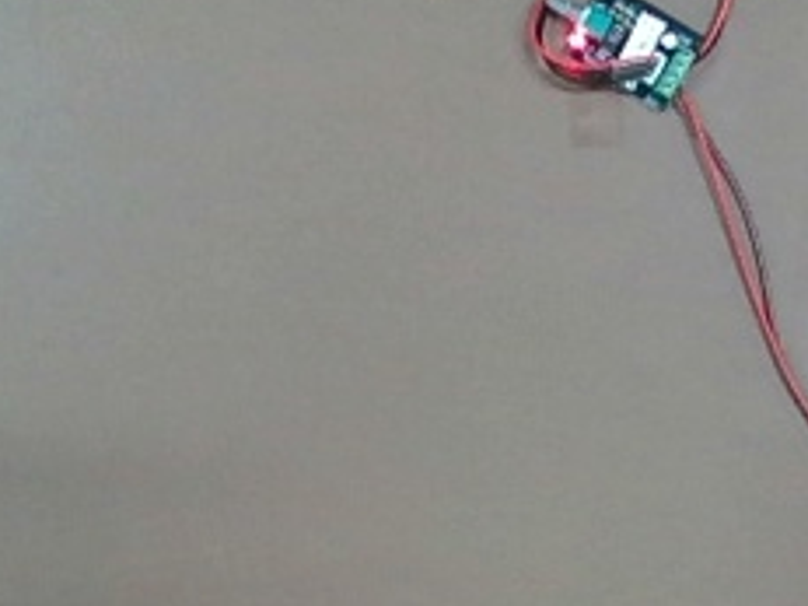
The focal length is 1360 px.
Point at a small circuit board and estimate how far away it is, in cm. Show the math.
Pixel: (641, 40)
Edge pixels: (575, 12), (687, 76)
Apparent size = √((687 − 575)² + (76 − 12)²) = 129 px
Physical size ≈ 5.3 cm
Depth = focal length × physical size ÷ apparent size = 1360 × 5.3 ÷ 129 = 55.9 cm
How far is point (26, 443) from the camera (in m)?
0.58
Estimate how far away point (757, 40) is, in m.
0.56
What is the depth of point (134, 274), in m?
0.57
